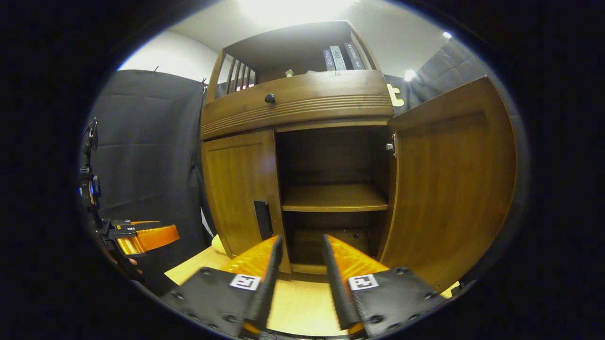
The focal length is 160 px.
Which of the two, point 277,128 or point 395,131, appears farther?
point 277,128

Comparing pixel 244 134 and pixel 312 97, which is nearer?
pixel 312 97

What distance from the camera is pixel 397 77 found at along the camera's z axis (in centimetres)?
87.4

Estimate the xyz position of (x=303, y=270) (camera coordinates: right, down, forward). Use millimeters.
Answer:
(-1, 392, 434)

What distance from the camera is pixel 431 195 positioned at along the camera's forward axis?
15.7 cm

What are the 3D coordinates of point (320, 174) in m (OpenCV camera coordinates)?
(0.079, 0.005, 0.697)

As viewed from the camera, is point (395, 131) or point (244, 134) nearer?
point (395, 131)

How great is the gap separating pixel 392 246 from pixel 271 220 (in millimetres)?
321

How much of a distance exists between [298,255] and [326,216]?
0.904ft

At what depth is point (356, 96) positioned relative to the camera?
28.4 cm

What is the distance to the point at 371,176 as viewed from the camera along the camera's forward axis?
590 mm

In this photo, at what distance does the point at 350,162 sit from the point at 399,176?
1.296ft

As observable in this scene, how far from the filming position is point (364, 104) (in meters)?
0.283

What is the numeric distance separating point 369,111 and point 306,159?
17.51 inches

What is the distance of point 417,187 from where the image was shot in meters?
0.199

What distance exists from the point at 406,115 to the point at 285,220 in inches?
16.01

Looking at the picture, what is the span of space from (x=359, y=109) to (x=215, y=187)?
0.466 metres

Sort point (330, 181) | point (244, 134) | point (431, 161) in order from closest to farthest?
point (431, 161)
point (244, 134)
point (330, 181)

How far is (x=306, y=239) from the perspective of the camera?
638 millimetres

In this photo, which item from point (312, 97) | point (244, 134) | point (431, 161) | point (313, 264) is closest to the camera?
point (431, 161)

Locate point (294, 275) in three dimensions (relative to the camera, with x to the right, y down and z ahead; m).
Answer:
(-0.038, 0.475, 0.489)

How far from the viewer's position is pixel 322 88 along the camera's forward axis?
0.983 feet

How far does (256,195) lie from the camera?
1.260ft
